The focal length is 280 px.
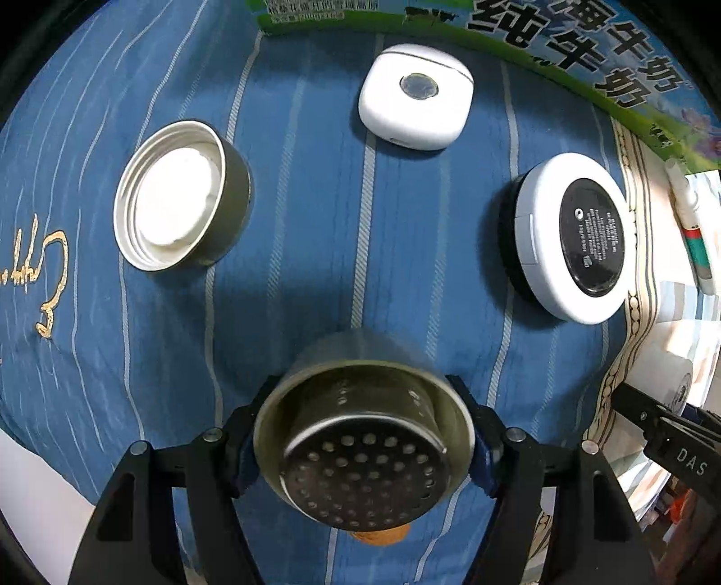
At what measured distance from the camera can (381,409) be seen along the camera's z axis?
2.52 inches

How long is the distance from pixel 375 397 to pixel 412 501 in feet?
0.11

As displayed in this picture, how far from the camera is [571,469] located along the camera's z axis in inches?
2.16

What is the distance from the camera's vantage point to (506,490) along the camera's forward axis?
5.0 centimetres

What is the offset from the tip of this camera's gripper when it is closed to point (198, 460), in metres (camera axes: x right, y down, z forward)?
(-0.044, 0.007, -0.074)

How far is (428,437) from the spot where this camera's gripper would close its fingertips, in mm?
70

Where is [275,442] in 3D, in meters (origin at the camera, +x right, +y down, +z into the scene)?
(-0.028, 0.044, 0.078)

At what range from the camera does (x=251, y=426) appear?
7.7cm

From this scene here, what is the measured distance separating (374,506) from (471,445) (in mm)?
35

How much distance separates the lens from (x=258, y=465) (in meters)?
0.07

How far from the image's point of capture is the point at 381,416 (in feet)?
0.20

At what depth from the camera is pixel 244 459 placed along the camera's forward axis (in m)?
0.07

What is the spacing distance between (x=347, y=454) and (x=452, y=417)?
0.126ft

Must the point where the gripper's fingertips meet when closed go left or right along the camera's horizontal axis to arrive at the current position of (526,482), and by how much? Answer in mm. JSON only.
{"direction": "right", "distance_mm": 41}

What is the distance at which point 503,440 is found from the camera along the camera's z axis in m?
0.07

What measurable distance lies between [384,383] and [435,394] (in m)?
0.02

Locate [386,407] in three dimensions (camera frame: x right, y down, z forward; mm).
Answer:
(6, 26, 66)

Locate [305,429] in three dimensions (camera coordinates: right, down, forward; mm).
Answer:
(-14, 31, 62)

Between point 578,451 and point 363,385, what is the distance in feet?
0.25

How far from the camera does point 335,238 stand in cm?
14.3
